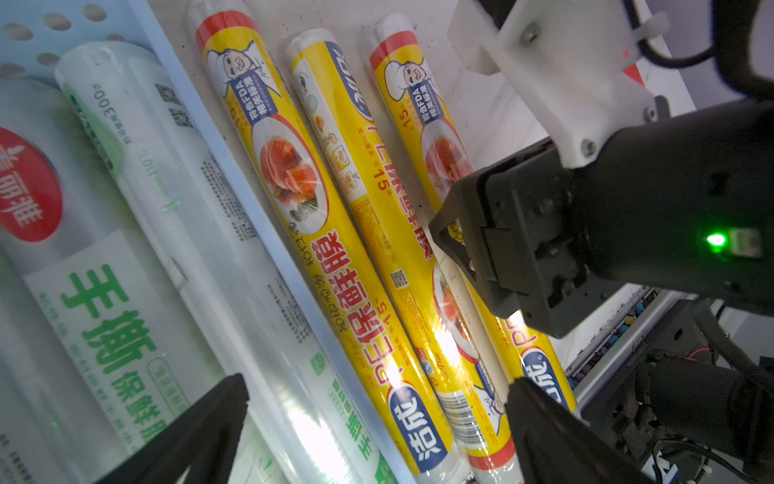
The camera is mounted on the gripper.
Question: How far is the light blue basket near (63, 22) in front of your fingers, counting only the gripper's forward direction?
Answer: 89 mm

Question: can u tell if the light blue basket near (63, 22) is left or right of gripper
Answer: Left

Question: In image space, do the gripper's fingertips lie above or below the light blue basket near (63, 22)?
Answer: Below

